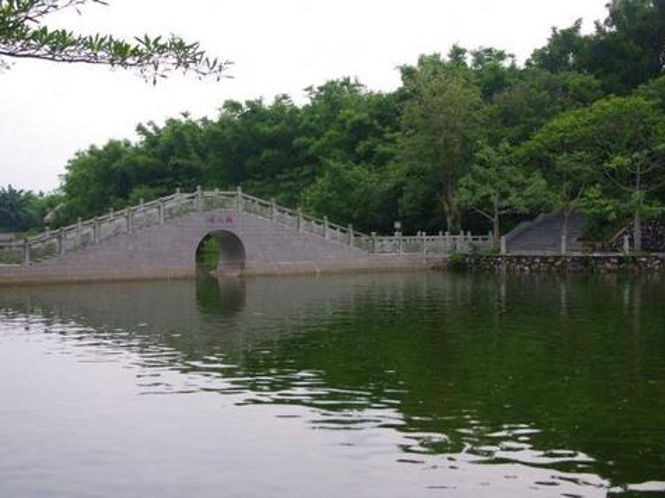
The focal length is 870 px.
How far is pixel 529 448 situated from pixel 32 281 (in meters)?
24.1

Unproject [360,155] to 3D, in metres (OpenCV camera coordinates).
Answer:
(1.54, -5.15, 48.03)

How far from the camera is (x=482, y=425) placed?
338 inches

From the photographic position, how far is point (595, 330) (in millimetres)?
15808

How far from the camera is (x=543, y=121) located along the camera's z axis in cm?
4139

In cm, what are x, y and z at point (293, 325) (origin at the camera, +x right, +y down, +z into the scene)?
(-78, 152, 1730)

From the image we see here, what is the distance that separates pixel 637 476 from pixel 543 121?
3613 cm

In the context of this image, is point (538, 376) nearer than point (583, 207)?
Yes

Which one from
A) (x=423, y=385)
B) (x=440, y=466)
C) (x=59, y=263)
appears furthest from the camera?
(x=59, y=263)

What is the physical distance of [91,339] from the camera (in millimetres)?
15185

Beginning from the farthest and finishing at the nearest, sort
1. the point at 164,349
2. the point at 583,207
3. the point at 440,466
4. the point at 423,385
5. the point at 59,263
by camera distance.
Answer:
the point at 583,207 → the point at 59,263 → the point at 164,349 → the point at 423,385 → the point at 440,466

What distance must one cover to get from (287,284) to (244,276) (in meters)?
4.90

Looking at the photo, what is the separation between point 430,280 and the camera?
31170 millimetres

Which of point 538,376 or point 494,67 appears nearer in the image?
point 538,376

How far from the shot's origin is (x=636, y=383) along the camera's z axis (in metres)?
10.6

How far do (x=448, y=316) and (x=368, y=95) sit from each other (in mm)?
34287

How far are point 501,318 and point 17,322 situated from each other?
10038 millimetres

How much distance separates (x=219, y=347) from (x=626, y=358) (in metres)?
6.23

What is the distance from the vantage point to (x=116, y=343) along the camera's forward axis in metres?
14.6

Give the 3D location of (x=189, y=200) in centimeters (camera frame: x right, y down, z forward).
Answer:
(-558, -189, 3372)

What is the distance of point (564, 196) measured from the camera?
37057mm

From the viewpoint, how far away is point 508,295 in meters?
24.0
